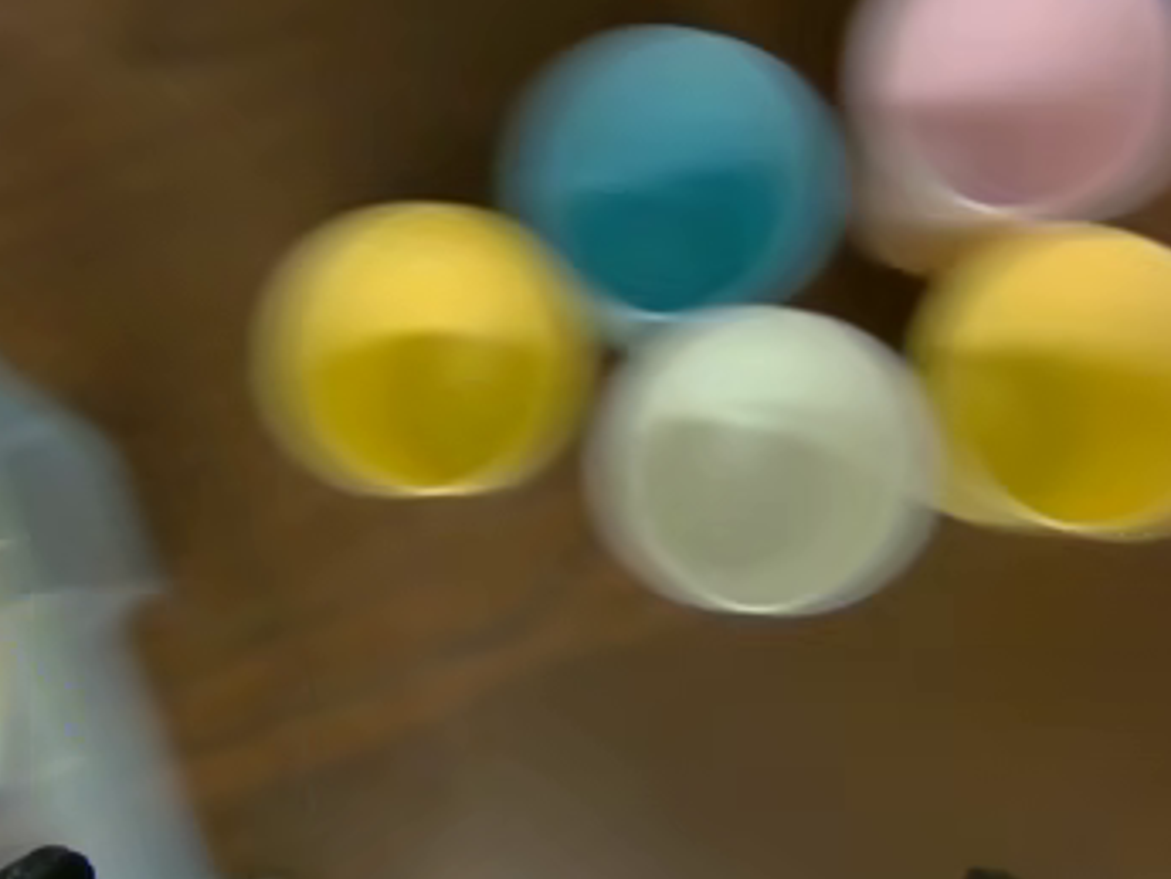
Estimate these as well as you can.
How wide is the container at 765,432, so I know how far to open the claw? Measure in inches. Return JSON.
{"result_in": 3.3}
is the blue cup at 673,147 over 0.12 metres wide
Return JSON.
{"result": false}
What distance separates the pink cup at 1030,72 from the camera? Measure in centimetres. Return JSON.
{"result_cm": 28.3}
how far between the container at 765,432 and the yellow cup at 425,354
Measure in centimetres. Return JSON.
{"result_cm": 9.4}
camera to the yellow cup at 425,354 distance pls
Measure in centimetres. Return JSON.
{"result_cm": 30.2}
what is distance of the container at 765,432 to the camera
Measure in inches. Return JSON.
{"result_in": 11.0}
